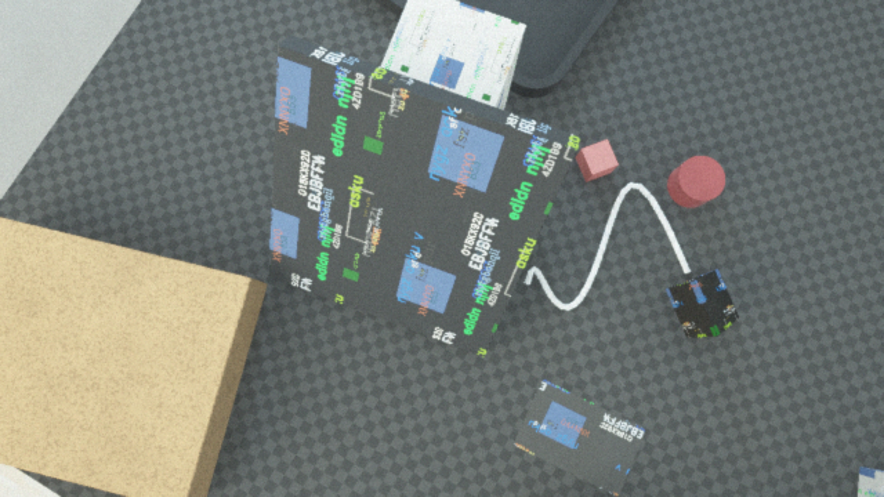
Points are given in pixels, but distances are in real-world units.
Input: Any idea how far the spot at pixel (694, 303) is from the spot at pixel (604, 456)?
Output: 0.132 m
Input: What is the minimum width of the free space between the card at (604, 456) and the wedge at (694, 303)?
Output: 0.077 m
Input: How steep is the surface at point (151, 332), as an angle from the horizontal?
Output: 0 deg
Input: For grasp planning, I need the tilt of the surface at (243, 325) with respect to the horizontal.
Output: 89 deg
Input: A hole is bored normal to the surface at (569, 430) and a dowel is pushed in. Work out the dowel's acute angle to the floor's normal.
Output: 0 deg
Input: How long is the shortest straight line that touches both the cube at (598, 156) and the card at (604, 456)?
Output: 0.161 m
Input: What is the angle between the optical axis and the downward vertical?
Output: 9 deg
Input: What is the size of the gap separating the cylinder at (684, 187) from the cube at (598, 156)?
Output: 0.046 m
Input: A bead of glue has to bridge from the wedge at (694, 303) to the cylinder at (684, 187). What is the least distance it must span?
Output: 0.052 m
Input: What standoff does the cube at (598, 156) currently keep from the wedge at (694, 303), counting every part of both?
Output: 0.102 m
